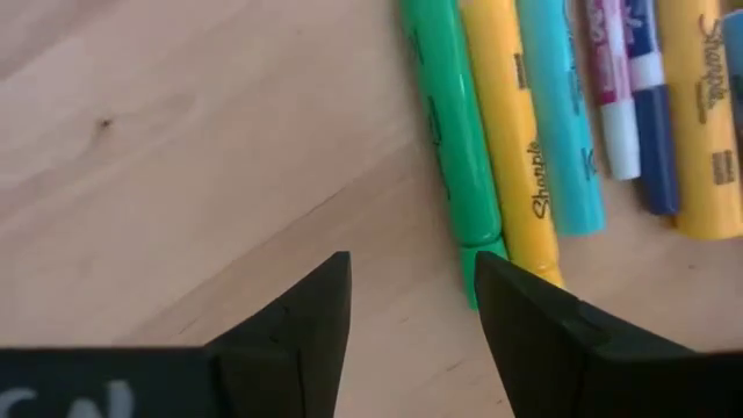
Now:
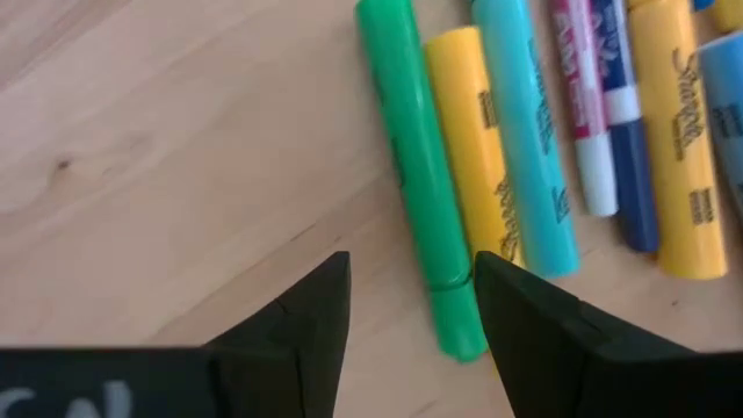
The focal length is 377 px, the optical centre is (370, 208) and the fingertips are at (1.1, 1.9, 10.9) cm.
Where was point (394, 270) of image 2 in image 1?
[427, 227]
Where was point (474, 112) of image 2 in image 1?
[508, 72]
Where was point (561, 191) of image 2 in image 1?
[589, 151]
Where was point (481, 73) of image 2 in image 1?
[515, 34]
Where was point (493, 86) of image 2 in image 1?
[526, 50]
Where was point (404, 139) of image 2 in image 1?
[440, 98]
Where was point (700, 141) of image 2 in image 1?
[723, 104]
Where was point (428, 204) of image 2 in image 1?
[463, 161]
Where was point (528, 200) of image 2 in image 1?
[559, 159]
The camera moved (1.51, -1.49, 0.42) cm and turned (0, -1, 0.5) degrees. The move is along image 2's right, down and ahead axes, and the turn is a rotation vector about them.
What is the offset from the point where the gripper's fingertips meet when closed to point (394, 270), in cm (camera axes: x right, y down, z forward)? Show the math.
In image 1: (427, 227)
Lens distortion: small
With the camera's turn undone = (427, 227) rotated by (0, 1, -0.5) degrees = (434, 227)
Disparity in y = 227 - 270 = -43 px
Pixels from centre = 227 - 208 = 19 px
Depth = (focal length * move down - pixels from centre * move ahead) / disparity = (377 * (-1.49) - 19 * 0.42) / (-43) = (-561.73 - 7.98) / (-43) = -569.71 / (-43) = 13.2 cm
Right of the camera = (x - centre x) * depth / focal length = (394 - 370) * 13.2 / 377 = 0.8 cm
Down from the camera = (y - centre y) * depth / focal length = (270 - 208) * 13.2 / 377 = 2.2 cm
From the fingertips = (right, down, depth) - fingertips = (0.8, 2.2, 13.2) - (1.1, 1.9, 10.9) = (-0.3, 0.3, 2.3) cm
Between the fingers? no
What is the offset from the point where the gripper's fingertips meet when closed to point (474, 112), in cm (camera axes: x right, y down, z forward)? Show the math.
In image 1: (508, 72)
Lens distortion: small
With the camera's turn undone = (508, 72) rotated by (0, 1, -0.5) degrees = (514, 70)
Disparity in y = 70 - 112 = -42 px
Pixels from centre = 70 - 208 = -138 px
Depth = (focal length * move down - pixels from centre * move ahead) / disparity = (377 * (-1.49) - (-138) * 0.42) / (-42) = (-561.73 - (-57.96)) / (-42) = -503.77 / (-42) = 12.0 cm
Right of the camera = (x - centre x) * depth / focal length = (474 - 370) * 12.0 / 377 = 3.3 cm
Down from the camera = (y - centre y) * depth / focal length = (112 - 208) * 12.0 / 377 = -3.1 cm
From the fingertips = (right, down, depth) - fingertips = (3.3, -3.1, 12.0) - (1.1, 1.9, 10.9) = (2.2, -5.0, 1.1) cm
Between the fingers? no
